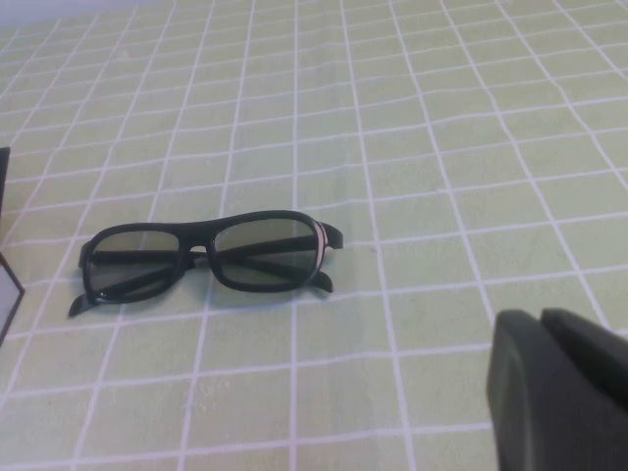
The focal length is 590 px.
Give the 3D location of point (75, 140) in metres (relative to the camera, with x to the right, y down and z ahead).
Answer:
(-0.195, -0.088, 0.493)

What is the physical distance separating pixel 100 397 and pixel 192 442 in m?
0.06

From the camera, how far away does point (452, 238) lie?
13.25 inches

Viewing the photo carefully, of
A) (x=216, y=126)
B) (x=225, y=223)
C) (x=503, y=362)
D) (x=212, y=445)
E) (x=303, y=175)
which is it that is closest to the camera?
(x=503, y=362)

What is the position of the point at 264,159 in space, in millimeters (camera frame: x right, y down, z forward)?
(-34, -64, 428)

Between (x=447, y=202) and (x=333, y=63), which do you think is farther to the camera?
(x=333, y=63)

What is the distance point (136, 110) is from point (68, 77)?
130mm

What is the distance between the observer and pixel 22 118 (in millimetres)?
541

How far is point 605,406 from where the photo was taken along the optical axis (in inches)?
3.36

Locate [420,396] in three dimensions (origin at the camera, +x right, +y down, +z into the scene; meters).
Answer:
(0.048, 0.066, 0.266)

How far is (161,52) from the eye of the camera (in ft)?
1.98

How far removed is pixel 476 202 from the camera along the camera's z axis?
1.169 ft

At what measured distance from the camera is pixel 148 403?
11.26 inches

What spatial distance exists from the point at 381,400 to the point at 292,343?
5.6 centimetres

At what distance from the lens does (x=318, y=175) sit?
40.4 centimetres

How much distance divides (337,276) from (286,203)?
79 millimetres

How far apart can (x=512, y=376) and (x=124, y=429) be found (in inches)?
8.80

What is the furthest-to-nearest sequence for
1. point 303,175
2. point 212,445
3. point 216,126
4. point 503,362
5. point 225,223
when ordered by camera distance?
1. point 216,126
2. point 303,175
3. point 225,223
4. point 212,445
5. point 503,362

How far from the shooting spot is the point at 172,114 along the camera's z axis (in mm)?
501

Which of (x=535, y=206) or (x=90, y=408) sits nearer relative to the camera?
(x=90, y=408)

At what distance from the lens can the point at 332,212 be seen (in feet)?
1.22

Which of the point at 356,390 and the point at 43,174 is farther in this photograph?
the point at 43,174

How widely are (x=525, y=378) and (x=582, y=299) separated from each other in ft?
0.73
